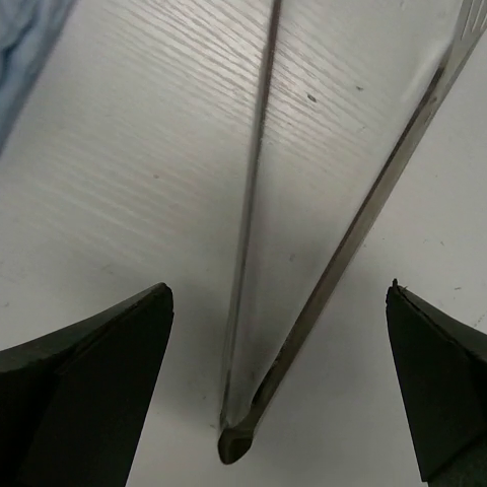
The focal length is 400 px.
How far must you still advance to be level with the pale blue cloth @ x=14, y=32 in cm? Tell me briefly. -> Looks like 8.1 cm.
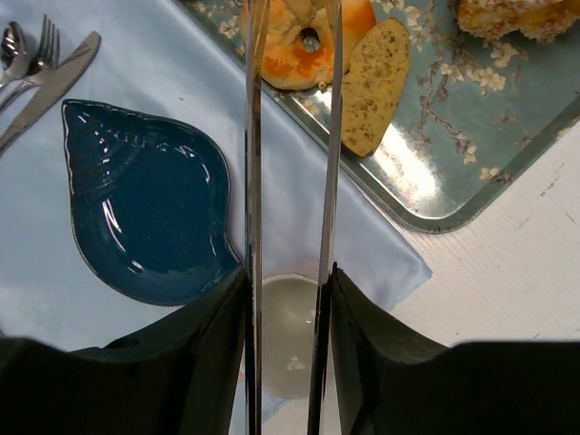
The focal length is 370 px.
How far must you still advance to be level with the floral tray @ x=486, y=105 in cm? Tell me briefly. -> Looks like 20.2 cm.
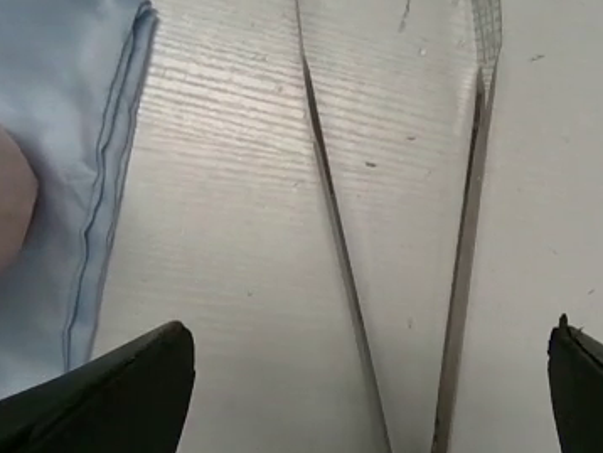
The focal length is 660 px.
How far must you still advance to be level with the pale blue cloth @ x=39, y=46 in cm? Tell me briefly. -> Looks like 15.4 cm.
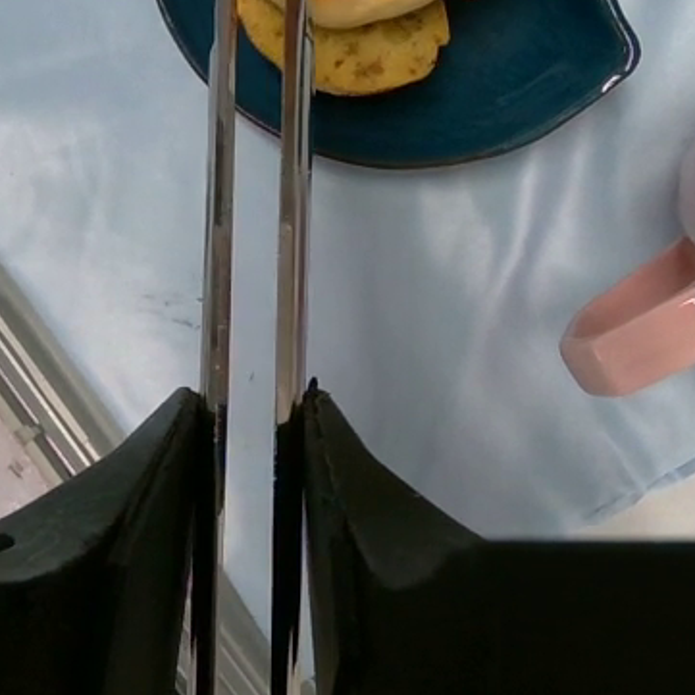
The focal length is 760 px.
How far must you still advance to be level with the dark blue leaf-shaped plate @ x=543, y=41 in cm? Tell me briefly. -> Looks like 12.2 cm.
